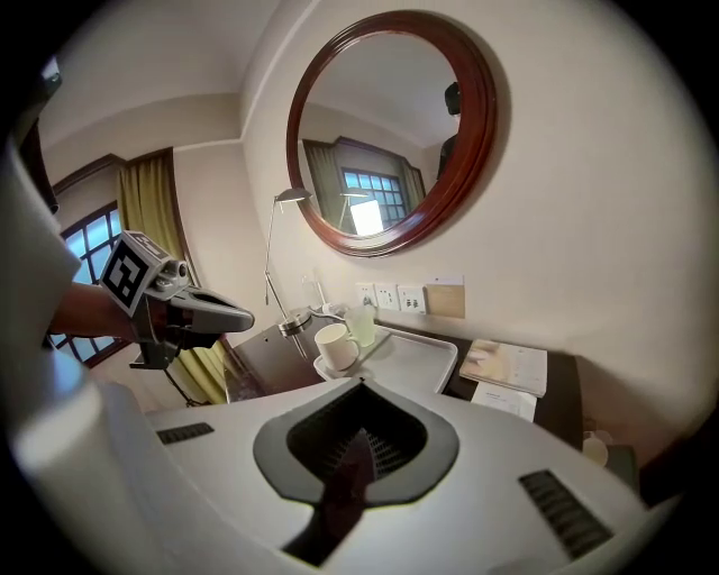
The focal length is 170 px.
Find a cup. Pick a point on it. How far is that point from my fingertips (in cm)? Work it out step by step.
Where the fingertips would meet: pixel (351, 369), depth: about 10.7 cm
Cup: pixel (334, 346), depth: about 37.4 cm
Forward = object depth - fingertip depth = 37.4 - 10.7 = 26.7 cm
Right of the fingertips: about -5.8 cm
Down from the fingertips: about 7.6 cm
Straight-line distance = sqrt(forward^2 + right^2 + down^2) = sqrt(26.7^2 + (-5.8)^2 + 7.6^2) = 28.4 cm
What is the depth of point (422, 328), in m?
0.502
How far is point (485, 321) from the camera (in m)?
0.356
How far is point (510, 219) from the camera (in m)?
0.249
